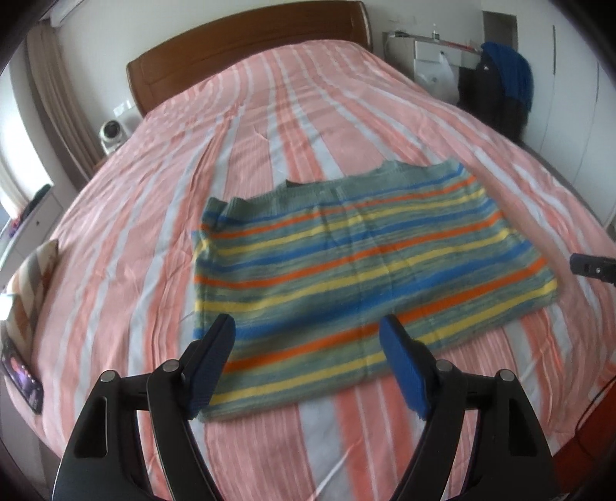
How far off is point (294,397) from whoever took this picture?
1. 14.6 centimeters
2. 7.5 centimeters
1

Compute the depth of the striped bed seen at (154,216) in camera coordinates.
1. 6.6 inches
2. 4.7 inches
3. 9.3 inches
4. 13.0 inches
4

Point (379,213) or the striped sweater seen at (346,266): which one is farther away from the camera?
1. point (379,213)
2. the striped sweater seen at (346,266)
1

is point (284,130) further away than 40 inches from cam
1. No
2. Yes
1

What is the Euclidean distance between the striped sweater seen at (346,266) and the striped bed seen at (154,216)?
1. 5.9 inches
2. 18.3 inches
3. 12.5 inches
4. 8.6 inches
3

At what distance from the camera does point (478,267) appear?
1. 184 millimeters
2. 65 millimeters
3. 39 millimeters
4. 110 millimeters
1

